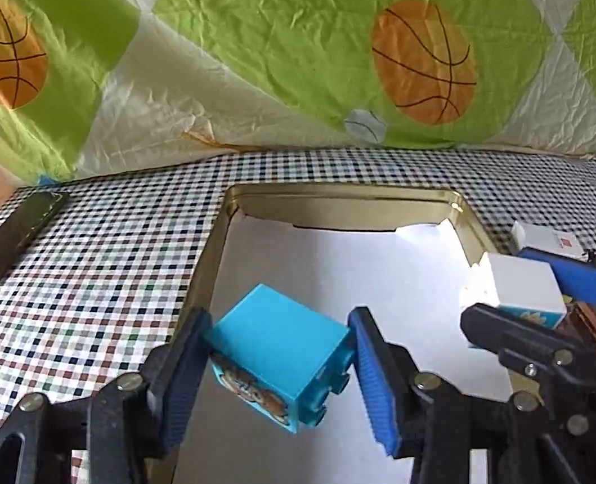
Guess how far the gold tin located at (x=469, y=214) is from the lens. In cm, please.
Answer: 24.3
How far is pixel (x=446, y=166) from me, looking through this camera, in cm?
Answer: 41.2
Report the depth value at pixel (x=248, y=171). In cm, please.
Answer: 39.3
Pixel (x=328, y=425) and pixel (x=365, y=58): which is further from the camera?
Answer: pixel (x=365, y=58)
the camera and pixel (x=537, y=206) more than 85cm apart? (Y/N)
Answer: N.
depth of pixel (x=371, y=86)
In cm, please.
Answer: 36.1
